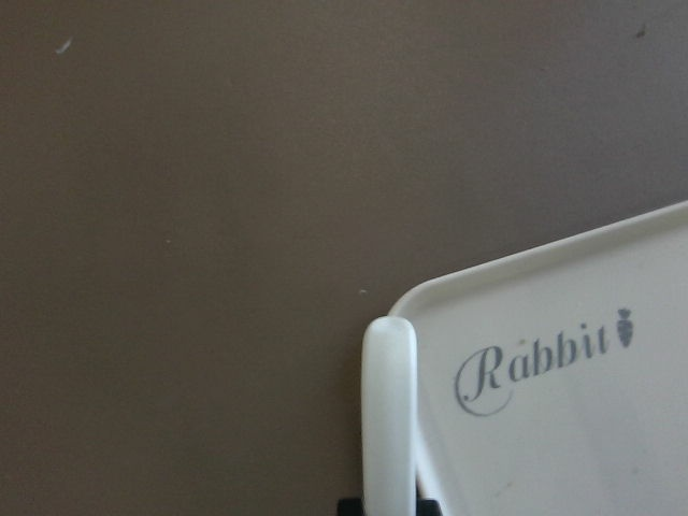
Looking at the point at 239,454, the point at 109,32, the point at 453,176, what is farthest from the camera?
the point at 109,32

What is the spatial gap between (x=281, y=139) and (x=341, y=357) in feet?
0.367

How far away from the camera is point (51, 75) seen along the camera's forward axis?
0.263 meters

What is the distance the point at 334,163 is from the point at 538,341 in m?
0.126

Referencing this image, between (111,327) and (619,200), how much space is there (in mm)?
248

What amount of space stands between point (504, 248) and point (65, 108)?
0.234m

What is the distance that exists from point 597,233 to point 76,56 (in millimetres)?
278

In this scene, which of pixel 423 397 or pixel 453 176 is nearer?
pixel 423 397

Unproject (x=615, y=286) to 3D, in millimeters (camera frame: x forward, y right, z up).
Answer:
(226, 123, -14)

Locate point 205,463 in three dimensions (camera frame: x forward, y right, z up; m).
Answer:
(0.218, -0.061, -0.091)

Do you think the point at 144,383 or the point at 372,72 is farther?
the point at 372,72

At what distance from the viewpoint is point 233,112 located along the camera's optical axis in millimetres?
254

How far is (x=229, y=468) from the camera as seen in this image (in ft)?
0.714

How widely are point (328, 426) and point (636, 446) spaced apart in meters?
0.133

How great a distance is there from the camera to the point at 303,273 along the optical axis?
23.5cm

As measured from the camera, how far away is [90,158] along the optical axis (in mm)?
252

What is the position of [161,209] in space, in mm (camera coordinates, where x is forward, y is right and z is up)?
(244, -90, 23)

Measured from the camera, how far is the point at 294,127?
25.1cm

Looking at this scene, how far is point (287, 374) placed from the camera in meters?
0.225

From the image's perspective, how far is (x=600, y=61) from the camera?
0.828ft

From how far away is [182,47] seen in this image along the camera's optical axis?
263mm

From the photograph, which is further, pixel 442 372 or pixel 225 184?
pixel 225 184

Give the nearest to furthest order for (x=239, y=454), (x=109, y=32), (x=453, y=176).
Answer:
(x=239, y=454) → (x=453, y=176) → (x=109, y=32)
